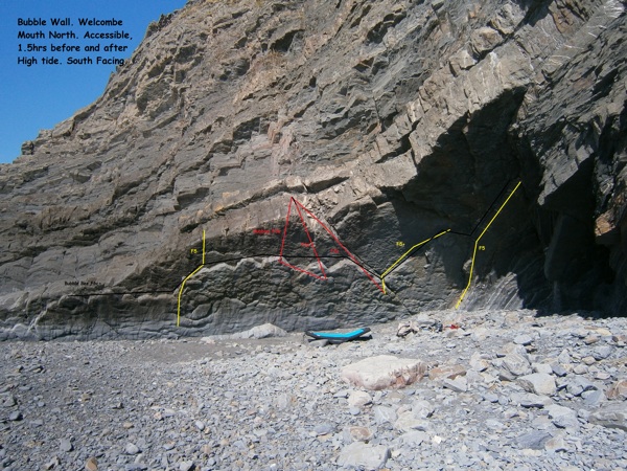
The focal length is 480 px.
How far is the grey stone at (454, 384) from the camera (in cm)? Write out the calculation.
Edges: (442, 381), (468, 385)
Real span ≈ 27.9 cm
Span in the image = √((468 − 442)² + (385 − 381)²) = 26 px
Distance = focal length × real span ÷ span in the image = 480 × 27.9 ÷ 26 = 515.1 cm
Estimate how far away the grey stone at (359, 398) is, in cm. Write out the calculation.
Edges: (347, 398), (372, 398)
Real span ≈ 26.9 cm
Span in the image = 372 − 347 = 25 px
Distance = focal length × real span ÷ span in the image = 480 × 26.9 ÷ 25 = 516.5 cm
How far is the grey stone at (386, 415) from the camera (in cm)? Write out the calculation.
Edges: (373, 415), (397, 415)
Real span ≈ 23.5 cm
Span in the image = 397 − 373 = 24 px
Distance = focal length × real span ÷ span in the image = 480 × 23.5 ÷ 24 = 470.0 cm
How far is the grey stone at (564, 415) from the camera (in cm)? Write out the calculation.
Edges: (547, 414), (578, 422)
Real span ≈ 27.5 cm
Span in the image = √((578 − 547)² + (422 − 414)²) = 32 px
Distance = focal length × real span ÷ span in the image = 480 × 27.5 ÷ 32 = 412.5 cm
